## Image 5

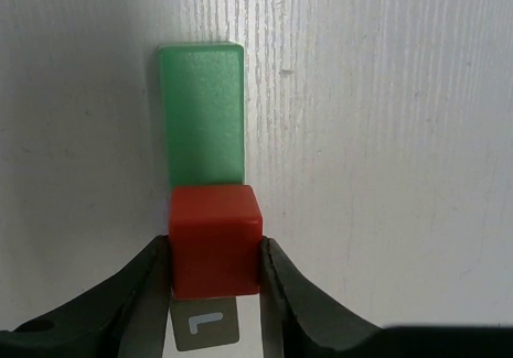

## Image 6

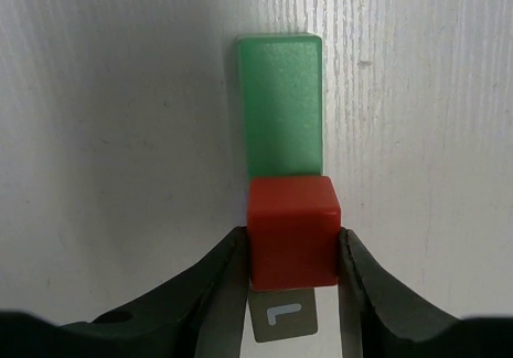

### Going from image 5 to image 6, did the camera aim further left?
yes

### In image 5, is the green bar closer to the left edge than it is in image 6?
yes

